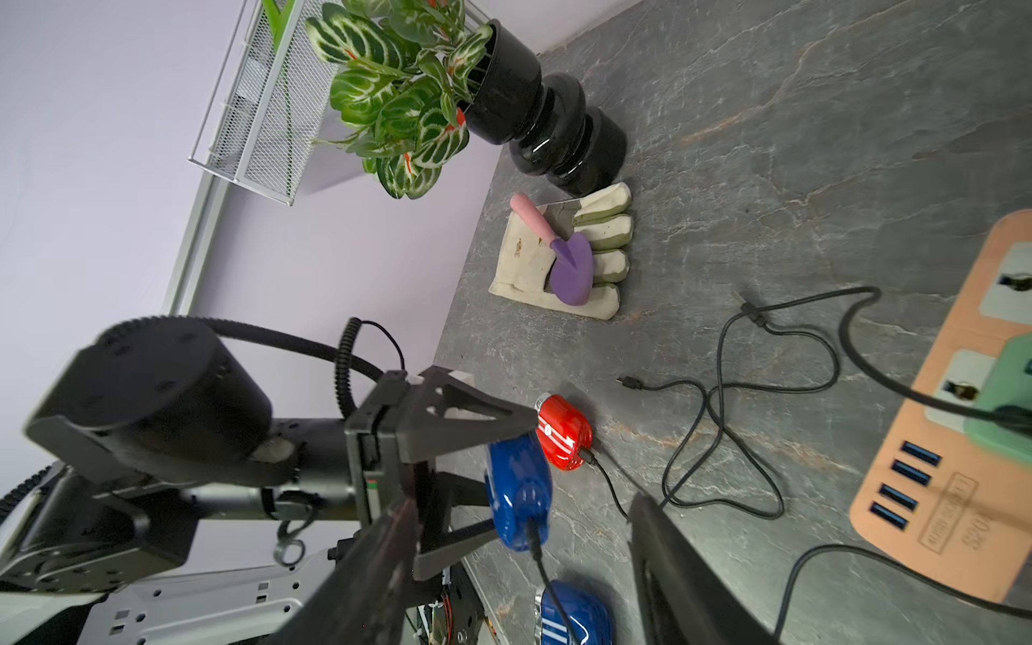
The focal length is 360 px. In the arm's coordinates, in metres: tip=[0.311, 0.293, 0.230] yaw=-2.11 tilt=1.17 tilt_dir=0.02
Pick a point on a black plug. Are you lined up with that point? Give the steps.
Black plug: pixel (750, 310)
Going straight down, the gripper lands at: (802, 508)
Error right in the image: about 0.005 m (measured in the arm's xy plane; from this camera angle, the point appears left of the landing spot)
Error up in the image: about 0.118 m
Image right, in the arm's axes = (cos(yaw), sin(yaw)) = (cos(-2.11), sin(-2.11)) = (-0.513, -0.858)
Image up, in the arm's axes = (-sin(yaw), cos(yaw)) = (0.858, -0.513)
Move = error right * image right + error up * image up = 0.005 * (-0.513, -0.858) + 0.118 * (0.858, -0.513) = (0.099, -0.065) m
Target = tip + move = (0.311, 0.293) + (0.099, -0.065) = (0.410, 0.228) m
Length of the move = sqrt(0.099^2 + (-0.065)^2) = 0.118 m
Lined up (within 0.02 m)? 0.118 >= 0.02, so no
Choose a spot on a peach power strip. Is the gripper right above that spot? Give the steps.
Peach power strip: pixel (940, 509)
Going straight down, the gripper lands at: (802, 508)
Error right in the image: about 0.060 m
Error up in the image: about 0.002 m
Image right, in the arm's axes = (cos(yaw), sin(yaw)) = (cos(-2.11), sin(-2.11)) = (-0.513, -0.858)
Image up, in the arm's axes = (-sin(yaw), cos(yaw)) = (0.858, -0.513)
Move = error right * image right + error up * image up = 0.060 * (-0.513, -0.858) + 0.002 * (0.858, -0.513) = (-0.029, -0.053) m
Target = tip + move = (0.311, 0.293) + (-0.029, -0.053) = (0.282, 0.240) m
Length of the move = sqrt((-0.029)^2 + (-0.053)^2) = 0.060 m
Lined up (within 0.02 m)? 0.060 >= 0.02, so no
